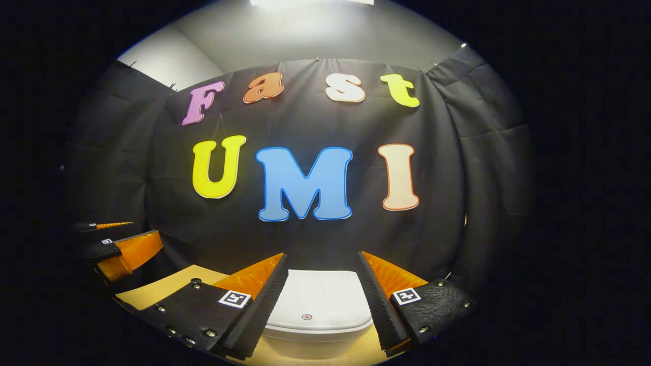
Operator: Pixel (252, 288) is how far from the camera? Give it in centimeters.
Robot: 7.8 cm
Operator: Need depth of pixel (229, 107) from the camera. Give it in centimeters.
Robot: 56.2 cm
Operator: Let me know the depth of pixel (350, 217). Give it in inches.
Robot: 21.9 in
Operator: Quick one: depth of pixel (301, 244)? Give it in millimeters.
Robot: 542 mm
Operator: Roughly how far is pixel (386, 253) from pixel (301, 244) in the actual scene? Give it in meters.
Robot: 0.331 m
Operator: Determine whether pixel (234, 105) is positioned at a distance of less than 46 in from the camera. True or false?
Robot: True
